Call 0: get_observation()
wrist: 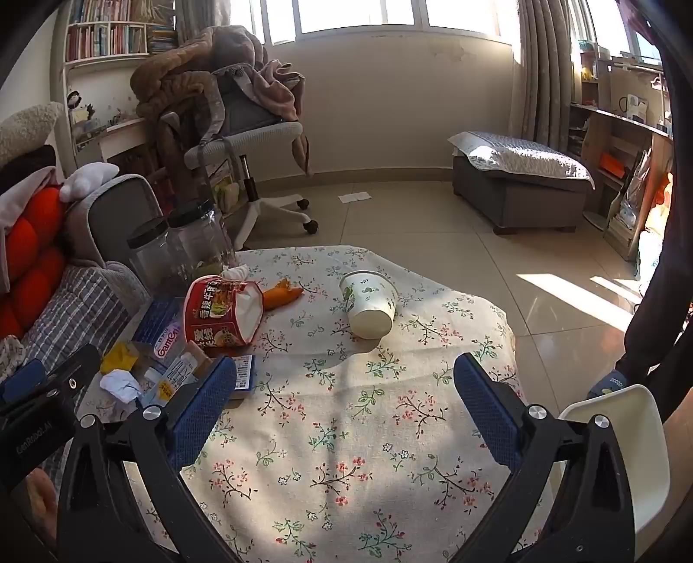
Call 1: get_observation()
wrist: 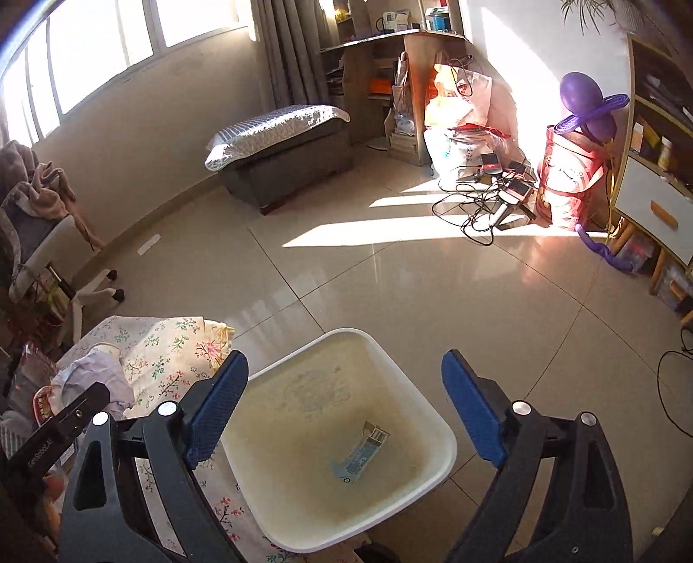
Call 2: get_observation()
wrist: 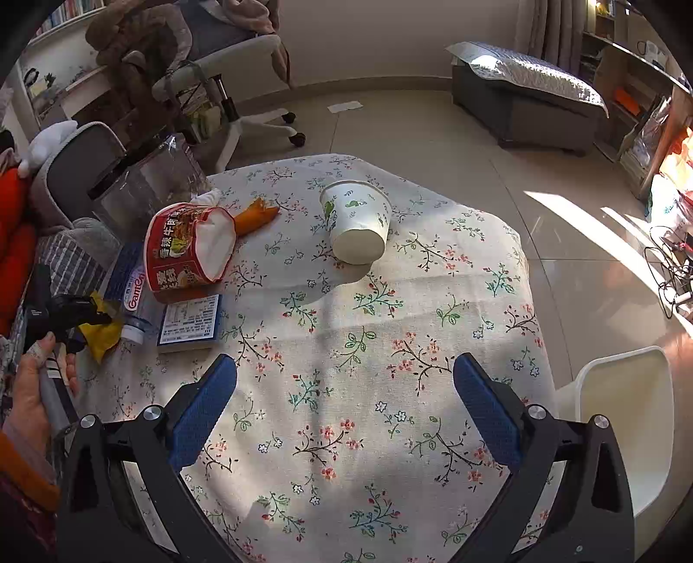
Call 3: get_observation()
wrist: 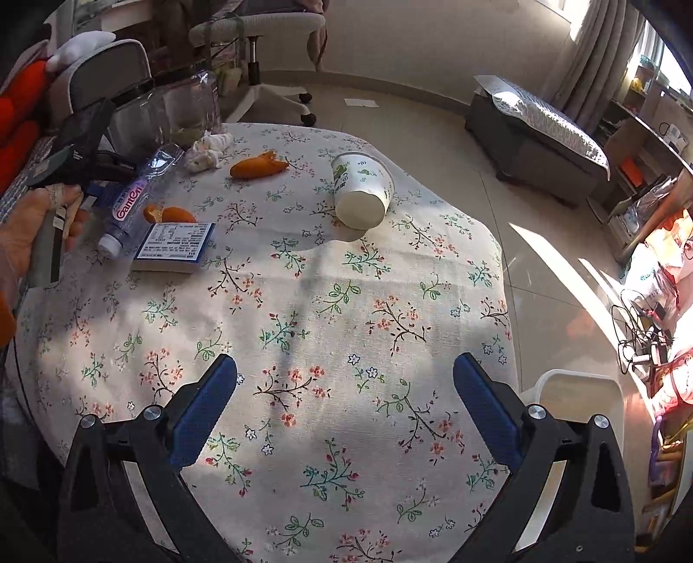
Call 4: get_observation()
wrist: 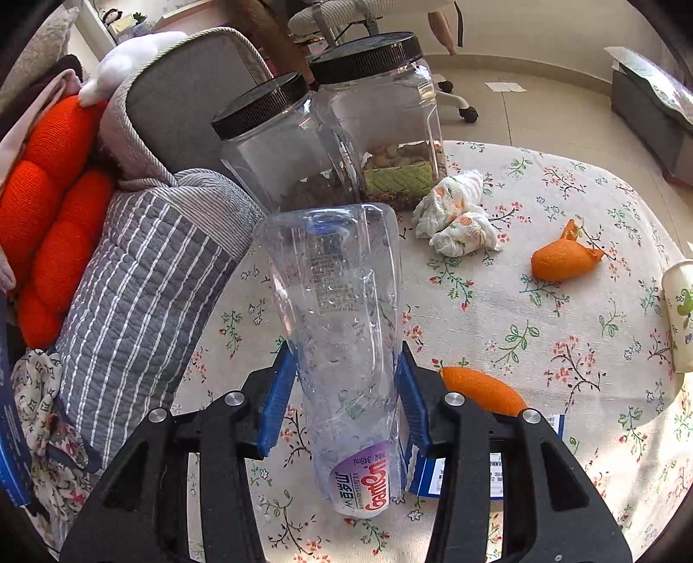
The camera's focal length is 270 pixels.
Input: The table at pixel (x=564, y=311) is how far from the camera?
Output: 15.2 cm
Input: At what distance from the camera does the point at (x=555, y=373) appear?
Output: 13.6 cm
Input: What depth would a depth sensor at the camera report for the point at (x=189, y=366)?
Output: 24.0 cm
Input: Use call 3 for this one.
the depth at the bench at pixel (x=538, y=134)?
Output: 70.0 cm
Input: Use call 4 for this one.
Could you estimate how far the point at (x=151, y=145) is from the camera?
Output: 19.8 cm
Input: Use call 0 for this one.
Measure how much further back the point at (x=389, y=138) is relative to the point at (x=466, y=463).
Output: 132.9 cm
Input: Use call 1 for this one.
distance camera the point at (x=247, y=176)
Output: 99.6 cm
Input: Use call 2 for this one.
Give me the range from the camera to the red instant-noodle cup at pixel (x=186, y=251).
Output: 24.2 cm
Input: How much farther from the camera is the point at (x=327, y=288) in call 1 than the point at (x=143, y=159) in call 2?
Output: 47.5 cm
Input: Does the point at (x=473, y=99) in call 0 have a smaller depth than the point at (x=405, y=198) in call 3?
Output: no
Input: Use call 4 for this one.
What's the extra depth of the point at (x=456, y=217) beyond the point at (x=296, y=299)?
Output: 11.1 cm
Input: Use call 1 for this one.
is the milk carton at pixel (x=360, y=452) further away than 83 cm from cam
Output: no
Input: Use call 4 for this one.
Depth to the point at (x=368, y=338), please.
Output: 9.6 cm
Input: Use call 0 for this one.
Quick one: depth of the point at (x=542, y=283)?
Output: 74.8 cm
